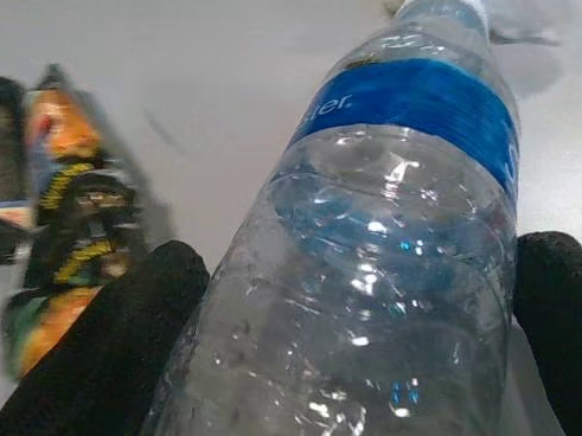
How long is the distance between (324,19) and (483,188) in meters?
0.147

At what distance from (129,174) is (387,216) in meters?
0.142

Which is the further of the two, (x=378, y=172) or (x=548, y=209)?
(x=548, y=209)

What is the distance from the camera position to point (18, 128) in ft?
0.614

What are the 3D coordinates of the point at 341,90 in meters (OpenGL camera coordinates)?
(0.011, 0.026, -0.101)

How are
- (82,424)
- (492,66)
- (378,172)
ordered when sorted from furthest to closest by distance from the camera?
(492,66)
(378,172)
(82,424)

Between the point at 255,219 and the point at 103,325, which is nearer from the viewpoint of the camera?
the point at 103,325

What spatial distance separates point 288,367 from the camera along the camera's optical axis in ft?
0.218

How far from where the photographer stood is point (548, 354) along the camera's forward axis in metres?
0.079

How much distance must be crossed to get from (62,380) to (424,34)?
108mm

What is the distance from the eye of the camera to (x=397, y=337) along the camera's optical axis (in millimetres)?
68

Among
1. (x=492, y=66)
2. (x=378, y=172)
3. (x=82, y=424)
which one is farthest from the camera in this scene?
(x=492, y=66)

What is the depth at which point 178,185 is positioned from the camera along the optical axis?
0.183 m

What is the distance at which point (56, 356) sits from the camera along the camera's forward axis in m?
0.069

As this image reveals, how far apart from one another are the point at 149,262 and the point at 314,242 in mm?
33

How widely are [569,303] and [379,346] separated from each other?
0.033 meters

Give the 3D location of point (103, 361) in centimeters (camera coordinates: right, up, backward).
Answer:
(-2.5, -1.9, -6.7)

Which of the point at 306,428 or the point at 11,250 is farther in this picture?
the point at 11,250

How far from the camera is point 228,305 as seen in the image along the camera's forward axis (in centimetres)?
7.5

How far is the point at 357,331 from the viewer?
0.068 metres

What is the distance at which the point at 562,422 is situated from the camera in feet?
0.244

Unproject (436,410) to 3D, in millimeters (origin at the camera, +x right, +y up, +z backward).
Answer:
(20, -27, -66)

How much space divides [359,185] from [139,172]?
132 millimetres
